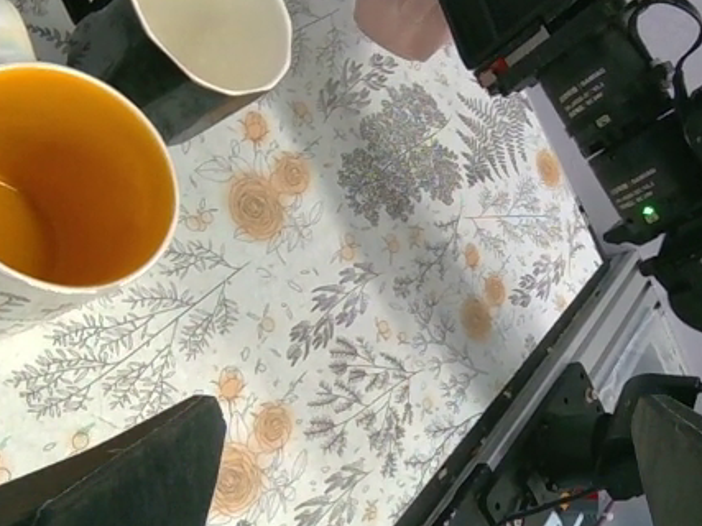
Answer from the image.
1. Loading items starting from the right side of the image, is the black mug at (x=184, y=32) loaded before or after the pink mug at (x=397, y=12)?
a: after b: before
a
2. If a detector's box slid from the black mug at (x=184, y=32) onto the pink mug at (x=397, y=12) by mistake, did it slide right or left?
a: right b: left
a
